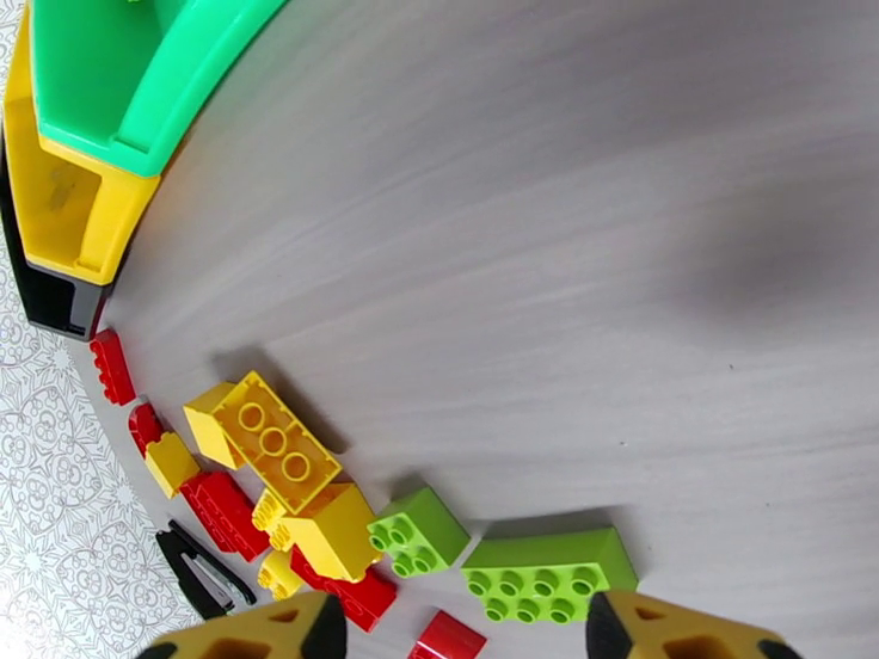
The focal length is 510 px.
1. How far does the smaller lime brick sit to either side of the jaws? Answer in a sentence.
My estimate is 1.0 inches left.
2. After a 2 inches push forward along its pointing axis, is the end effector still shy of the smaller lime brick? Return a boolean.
true
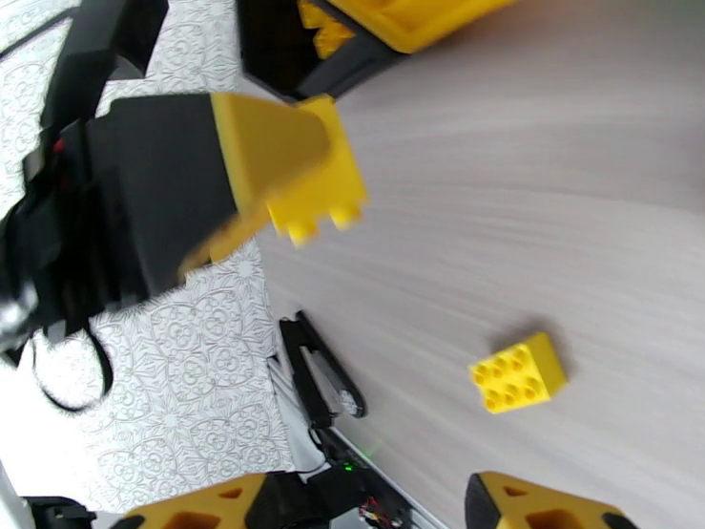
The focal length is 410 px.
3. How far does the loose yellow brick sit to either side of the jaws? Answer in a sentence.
My estimate is 2.7 inches right.
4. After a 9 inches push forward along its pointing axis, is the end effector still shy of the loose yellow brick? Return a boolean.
false
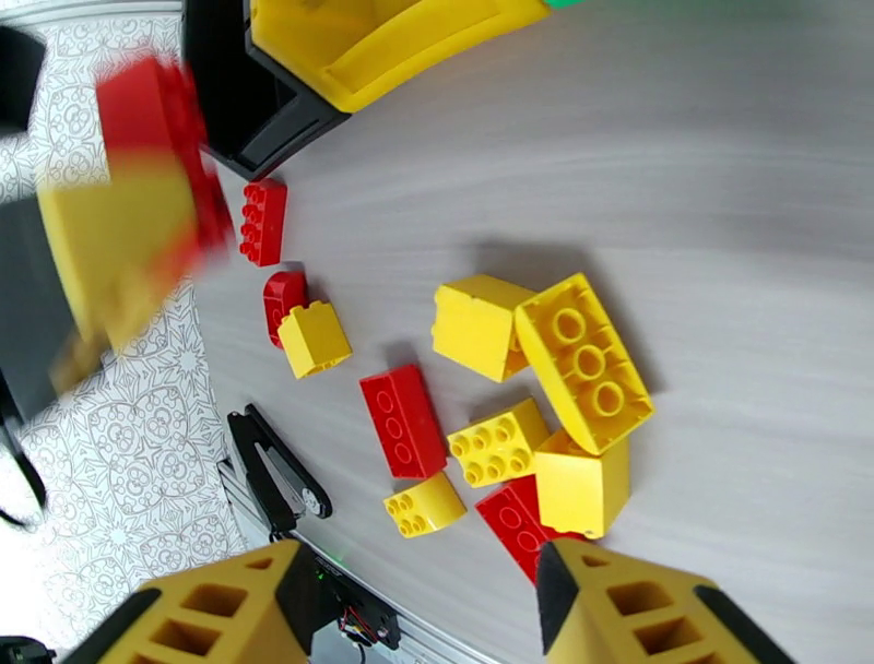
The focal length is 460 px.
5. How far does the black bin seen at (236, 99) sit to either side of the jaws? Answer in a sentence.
My estimate is 5.6 inches left.
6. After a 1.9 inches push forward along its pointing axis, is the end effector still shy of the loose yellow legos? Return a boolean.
true
